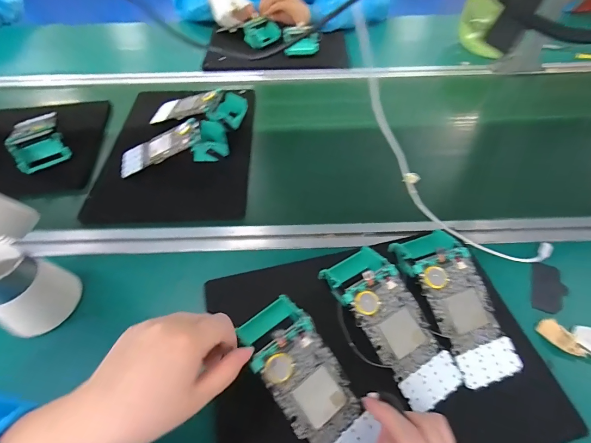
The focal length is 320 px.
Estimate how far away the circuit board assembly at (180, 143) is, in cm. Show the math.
Opposite edges: (122, 154), (226, 135)
Actual span ≈ 17.9 cm
Span in the image = √((226 - 122)² + (154 - 135)²) = 106 px
Depth = focal length · actual span / span in the image = 320 · 17.9 / 106 = 54.0 cm
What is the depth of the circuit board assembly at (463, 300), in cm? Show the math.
Opposite edges: (420, 236), (502, 380)
Actual span ≈ 18.8 cm
Span in the image = √((502 - 420)² + (380 - 236)²) = 166 px
Depth = focal length · actual span / span in the image = 320 · 18.8 / 166 = 36.2 cm
